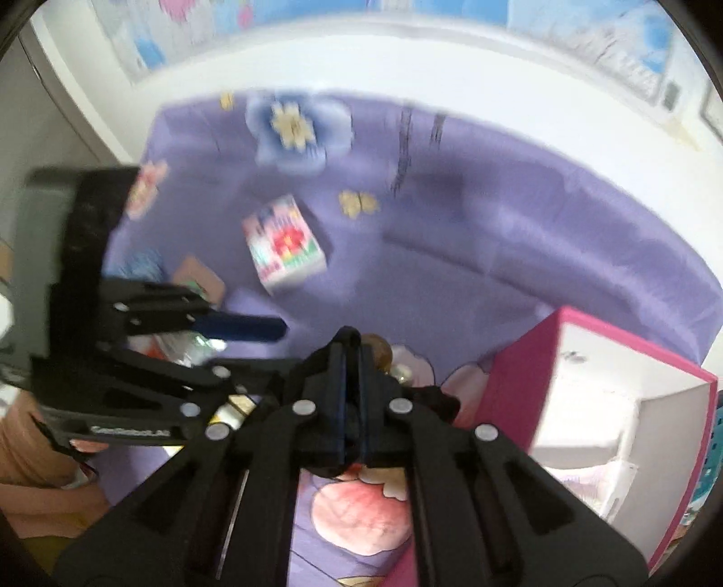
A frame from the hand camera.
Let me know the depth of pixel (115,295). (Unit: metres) 0.128 metres
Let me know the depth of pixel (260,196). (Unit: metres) 0.283 metres
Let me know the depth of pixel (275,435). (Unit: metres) 0.067 metres
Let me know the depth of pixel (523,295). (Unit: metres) 0.185 metres
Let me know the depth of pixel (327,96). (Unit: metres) 0.249 metres
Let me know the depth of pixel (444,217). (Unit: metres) 0.246 metres
